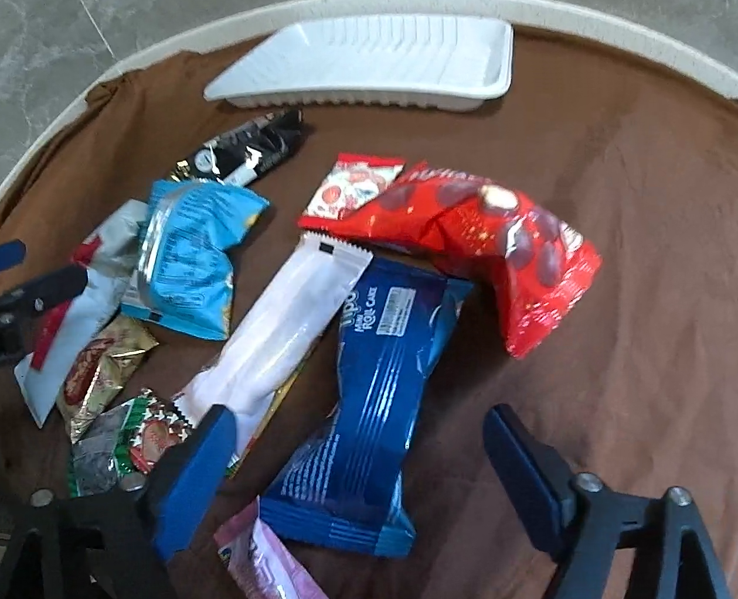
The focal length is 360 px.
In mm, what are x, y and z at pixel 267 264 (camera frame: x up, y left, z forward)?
(20, 58, 199)

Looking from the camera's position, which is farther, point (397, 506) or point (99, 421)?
point (99, 421)

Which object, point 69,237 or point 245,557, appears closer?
point 245,557

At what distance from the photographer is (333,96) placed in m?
0.260

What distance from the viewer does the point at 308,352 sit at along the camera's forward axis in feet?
0.520

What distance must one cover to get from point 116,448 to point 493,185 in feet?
0.696

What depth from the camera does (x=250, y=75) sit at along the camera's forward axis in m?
0.306

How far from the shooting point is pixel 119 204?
0.871 ft

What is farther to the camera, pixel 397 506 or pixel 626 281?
pixel 626 281

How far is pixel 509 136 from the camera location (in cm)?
22.3

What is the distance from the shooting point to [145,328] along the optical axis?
0.187 meters

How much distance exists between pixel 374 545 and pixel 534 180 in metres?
0.215

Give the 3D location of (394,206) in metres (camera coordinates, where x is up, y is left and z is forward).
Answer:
(0.040, -0.011, 0.151)

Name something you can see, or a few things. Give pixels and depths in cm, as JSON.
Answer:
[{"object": "white stick pack", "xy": [275, 339], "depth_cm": 15.3}, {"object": "white tray", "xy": [375, 64], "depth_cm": 31.0}, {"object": "dark blue roll cake pack", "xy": [375, 392], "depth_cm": 12.9}]

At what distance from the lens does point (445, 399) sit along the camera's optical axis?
0.485ft

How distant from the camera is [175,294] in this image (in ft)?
0.554

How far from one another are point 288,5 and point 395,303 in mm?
463

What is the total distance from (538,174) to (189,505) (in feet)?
0.791
